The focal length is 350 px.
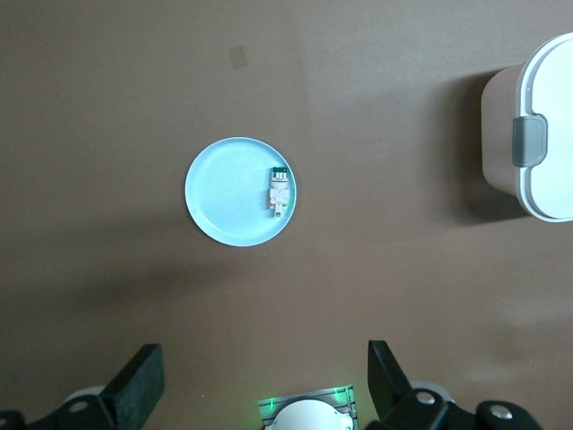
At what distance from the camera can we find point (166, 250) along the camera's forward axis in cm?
61.3

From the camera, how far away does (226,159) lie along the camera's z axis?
575mm

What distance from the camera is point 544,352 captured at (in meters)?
0.701

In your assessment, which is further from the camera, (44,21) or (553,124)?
(44,21)

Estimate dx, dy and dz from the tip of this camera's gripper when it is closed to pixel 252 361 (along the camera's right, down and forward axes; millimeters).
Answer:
(-61, 218, 514)

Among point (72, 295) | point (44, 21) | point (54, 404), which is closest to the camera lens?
point (44, 21)

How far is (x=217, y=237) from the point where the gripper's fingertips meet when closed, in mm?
450

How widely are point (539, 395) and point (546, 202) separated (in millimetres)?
510

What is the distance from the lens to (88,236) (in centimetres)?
60.0

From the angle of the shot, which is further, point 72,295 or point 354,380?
point 354,380

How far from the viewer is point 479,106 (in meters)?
0.572

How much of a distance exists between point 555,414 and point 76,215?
3.404ft

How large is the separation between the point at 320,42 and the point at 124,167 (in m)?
0.378

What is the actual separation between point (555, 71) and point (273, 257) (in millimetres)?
479

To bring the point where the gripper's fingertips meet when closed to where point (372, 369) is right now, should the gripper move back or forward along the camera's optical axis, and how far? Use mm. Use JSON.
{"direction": "back", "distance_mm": 24}

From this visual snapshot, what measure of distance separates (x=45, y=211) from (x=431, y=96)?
67.8 centimetres

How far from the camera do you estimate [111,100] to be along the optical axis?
54.7 centimetres

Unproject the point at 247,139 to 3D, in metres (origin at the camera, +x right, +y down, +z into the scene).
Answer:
(-0.067, -0.128, 0.559)

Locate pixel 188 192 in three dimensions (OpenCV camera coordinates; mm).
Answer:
(-168, -44, 576)

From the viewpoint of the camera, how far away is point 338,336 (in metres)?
0.672

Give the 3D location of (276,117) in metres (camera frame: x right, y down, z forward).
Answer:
(-0.022, -0.164, 0.565)

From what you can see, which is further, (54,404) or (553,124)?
(54,404)

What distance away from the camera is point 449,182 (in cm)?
60.4

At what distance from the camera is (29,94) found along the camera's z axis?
53.9cm

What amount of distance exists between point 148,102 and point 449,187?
526 mm

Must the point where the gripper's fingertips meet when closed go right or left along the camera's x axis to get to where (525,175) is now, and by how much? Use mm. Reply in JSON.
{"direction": "right", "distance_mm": 323}

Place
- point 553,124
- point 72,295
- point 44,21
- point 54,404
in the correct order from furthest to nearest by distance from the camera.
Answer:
point 54,404
point 72,295
point 44,21
point 553,124
